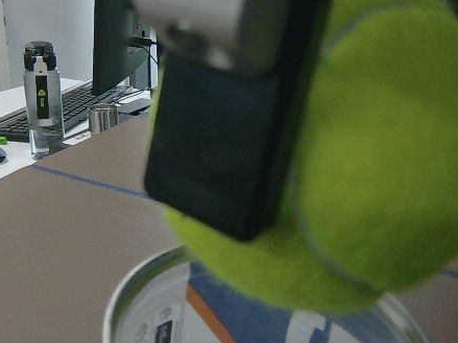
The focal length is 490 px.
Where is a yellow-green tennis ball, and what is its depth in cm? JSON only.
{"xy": [396, 164], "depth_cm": 10.1}
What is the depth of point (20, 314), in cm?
42.1
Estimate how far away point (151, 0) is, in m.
0.087
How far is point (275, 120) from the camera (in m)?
0.091
